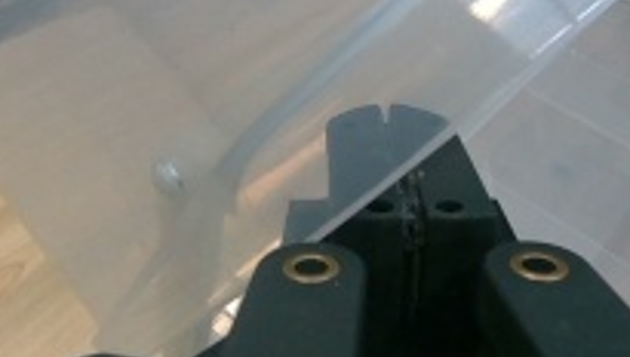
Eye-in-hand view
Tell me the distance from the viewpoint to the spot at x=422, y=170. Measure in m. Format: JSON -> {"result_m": 0.100}
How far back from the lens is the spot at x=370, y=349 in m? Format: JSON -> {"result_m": 0.092}
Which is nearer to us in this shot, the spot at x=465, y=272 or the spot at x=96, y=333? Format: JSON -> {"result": "spot at x=465, y=272"}
